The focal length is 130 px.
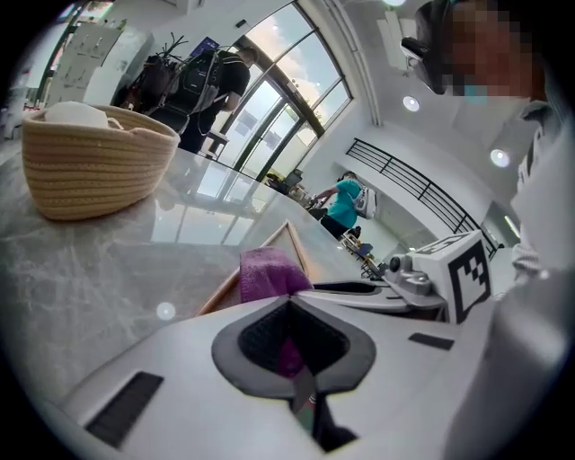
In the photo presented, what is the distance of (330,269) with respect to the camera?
1.215 ft

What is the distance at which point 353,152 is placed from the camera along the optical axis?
4.381m

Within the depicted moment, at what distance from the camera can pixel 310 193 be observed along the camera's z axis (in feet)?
16.488

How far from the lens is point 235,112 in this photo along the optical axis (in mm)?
2309

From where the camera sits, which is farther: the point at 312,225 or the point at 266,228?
the point at 312,225

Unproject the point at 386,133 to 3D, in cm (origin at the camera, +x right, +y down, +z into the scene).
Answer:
(366.3, -353.5, 367.1)

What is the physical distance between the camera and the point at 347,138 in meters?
4.134

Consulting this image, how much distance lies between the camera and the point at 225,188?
351 millimetres

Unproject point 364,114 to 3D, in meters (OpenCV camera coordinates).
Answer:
(2.820, -4.194, 3.641)

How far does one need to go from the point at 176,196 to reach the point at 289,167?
14.724 ft

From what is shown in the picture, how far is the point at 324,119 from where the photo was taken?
11.548 feet

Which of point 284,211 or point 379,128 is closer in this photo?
point 284,211

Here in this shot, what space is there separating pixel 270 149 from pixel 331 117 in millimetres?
2368

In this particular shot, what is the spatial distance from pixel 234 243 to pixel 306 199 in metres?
4.572

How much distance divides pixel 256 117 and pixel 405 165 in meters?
4.660

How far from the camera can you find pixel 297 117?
10.258 ft

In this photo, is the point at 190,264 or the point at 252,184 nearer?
the point at 190,264

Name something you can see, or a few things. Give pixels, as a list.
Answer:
- cloth (269, 271)
